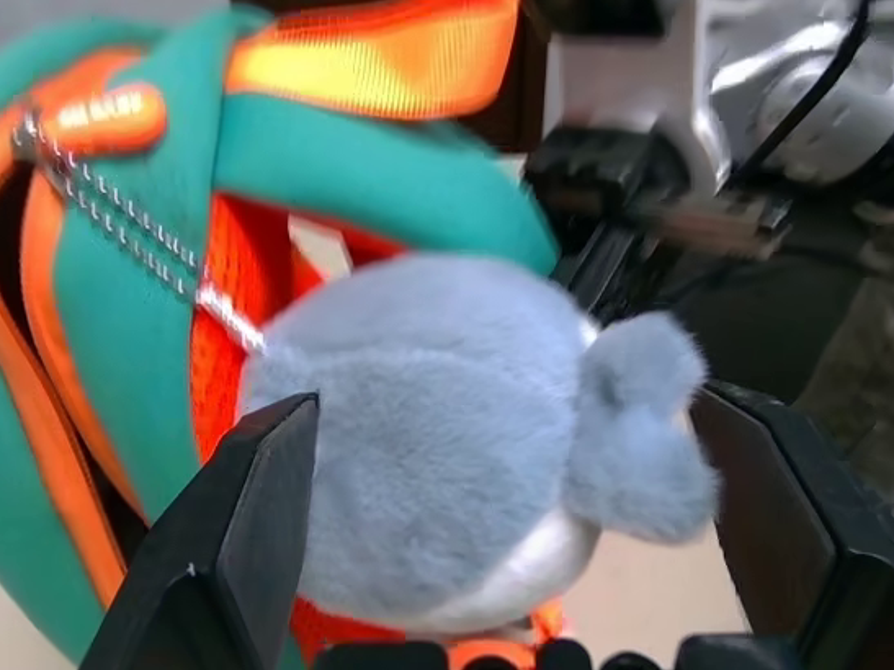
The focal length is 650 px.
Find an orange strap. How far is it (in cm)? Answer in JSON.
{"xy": [422, 54], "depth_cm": 14.7}
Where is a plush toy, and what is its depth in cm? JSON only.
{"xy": [128, 299], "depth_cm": 12.7}
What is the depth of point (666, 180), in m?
0.205
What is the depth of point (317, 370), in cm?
12.4
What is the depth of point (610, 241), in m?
0.199
